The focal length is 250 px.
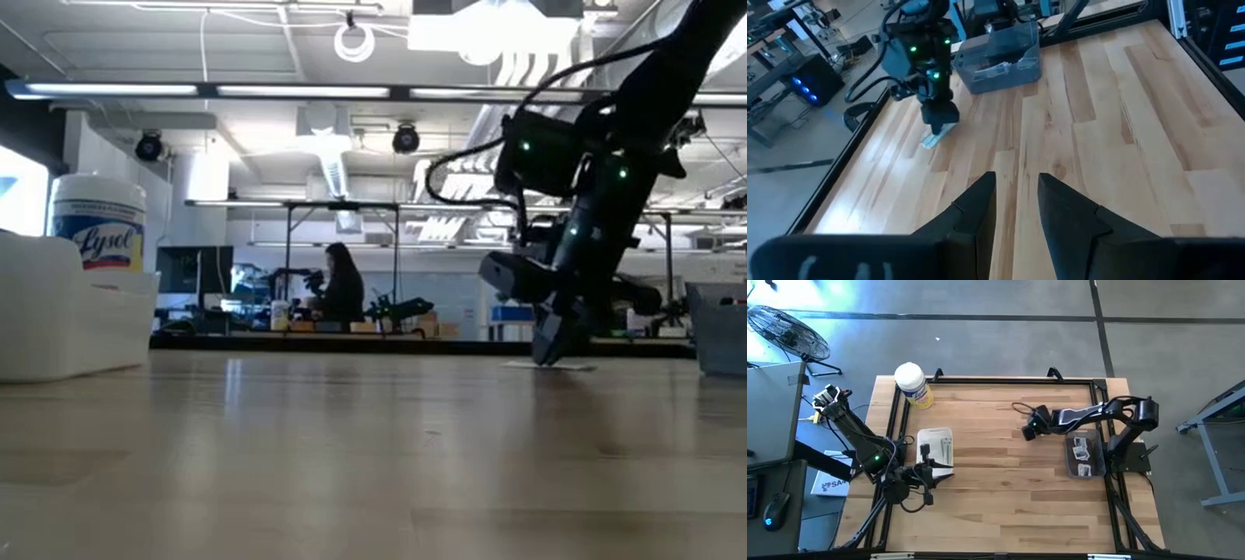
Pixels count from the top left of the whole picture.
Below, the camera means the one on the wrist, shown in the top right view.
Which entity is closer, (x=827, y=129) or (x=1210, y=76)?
(x=1210, y=76)

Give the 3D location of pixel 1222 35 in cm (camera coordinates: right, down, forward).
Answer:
(53.2, -25.3, 59.0)

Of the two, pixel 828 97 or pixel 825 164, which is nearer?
pixel 825 164

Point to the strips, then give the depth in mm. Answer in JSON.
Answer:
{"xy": [932, 140], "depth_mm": 519}

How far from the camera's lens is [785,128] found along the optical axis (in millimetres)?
3301

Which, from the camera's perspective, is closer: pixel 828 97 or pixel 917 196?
pixel 917 196

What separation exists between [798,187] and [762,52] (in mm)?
2193

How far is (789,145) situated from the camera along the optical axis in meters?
2.909

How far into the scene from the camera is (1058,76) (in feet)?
1.813

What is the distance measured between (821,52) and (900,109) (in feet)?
13.208

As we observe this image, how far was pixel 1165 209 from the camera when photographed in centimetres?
29.5

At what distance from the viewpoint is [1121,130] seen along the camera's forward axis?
0.398m

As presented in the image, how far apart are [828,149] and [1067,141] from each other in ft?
9.237

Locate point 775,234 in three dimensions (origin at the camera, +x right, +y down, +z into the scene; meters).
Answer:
(-1.695, 0.703, 1.899)

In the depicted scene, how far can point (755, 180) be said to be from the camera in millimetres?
2595

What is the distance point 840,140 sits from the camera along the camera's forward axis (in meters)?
2.599

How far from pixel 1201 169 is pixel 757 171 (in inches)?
147.97

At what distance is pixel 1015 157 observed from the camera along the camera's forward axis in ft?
1.408
